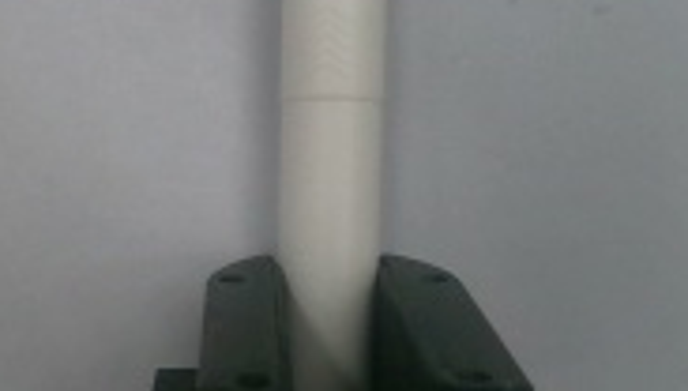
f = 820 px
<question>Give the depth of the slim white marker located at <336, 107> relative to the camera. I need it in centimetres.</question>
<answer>8.5 cm</answer>
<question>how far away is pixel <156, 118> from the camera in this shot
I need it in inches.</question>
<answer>4.0 in</answer>
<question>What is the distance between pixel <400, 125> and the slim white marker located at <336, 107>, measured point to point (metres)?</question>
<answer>0.026 m</answer>
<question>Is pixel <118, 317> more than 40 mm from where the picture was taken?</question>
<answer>Yes</answer>
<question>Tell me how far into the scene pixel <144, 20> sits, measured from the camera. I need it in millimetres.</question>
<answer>102 mm</answer>
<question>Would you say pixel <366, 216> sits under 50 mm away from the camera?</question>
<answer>No</answer>
